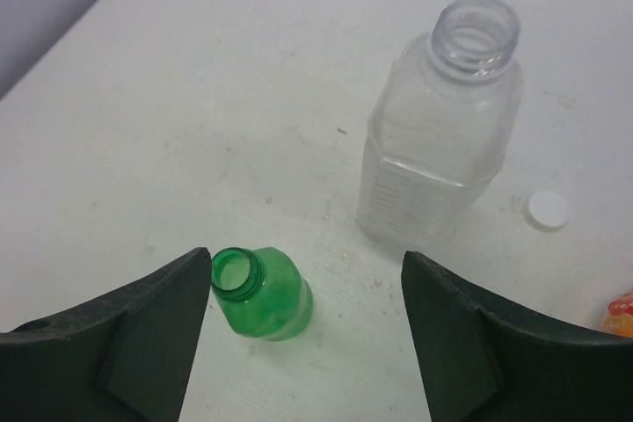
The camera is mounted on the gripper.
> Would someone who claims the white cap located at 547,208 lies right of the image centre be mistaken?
No
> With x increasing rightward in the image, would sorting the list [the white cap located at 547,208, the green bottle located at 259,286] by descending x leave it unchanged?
Yes
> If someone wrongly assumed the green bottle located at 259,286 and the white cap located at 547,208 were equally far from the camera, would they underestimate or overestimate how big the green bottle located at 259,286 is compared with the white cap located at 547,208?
Overestimate
